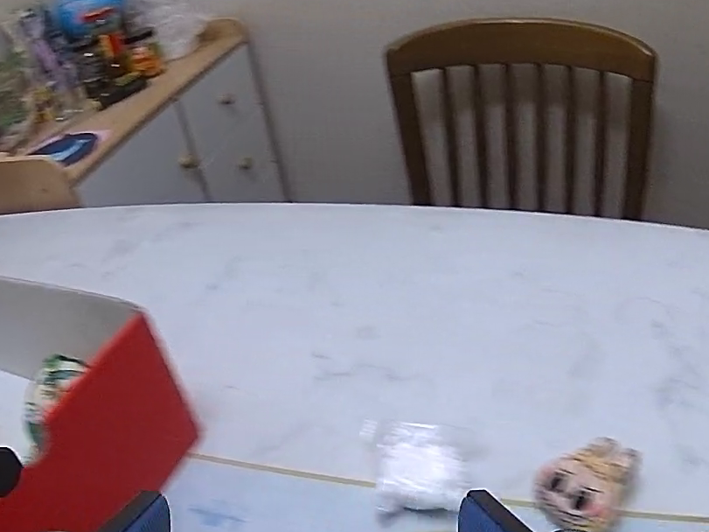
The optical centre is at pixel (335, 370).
Please provide the camera-relative position of the plastic packet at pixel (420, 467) as an (x, y, z) triple in cm, using the convention x right, y down, z forward.
=> (5.7, 6.5, 34.8)
